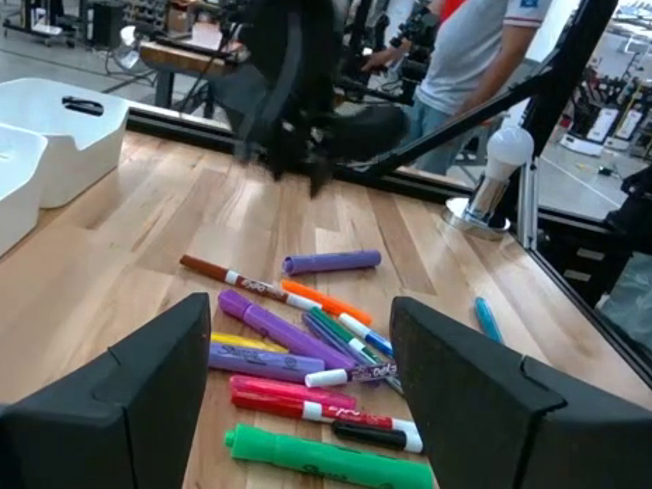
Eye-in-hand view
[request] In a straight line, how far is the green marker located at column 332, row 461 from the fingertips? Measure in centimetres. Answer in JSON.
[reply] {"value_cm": 18.2}
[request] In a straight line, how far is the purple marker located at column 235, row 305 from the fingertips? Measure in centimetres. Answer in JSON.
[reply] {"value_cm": 26.5}
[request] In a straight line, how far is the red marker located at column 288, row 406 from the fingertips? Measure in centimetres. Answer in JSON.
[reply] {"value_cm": 19.9}
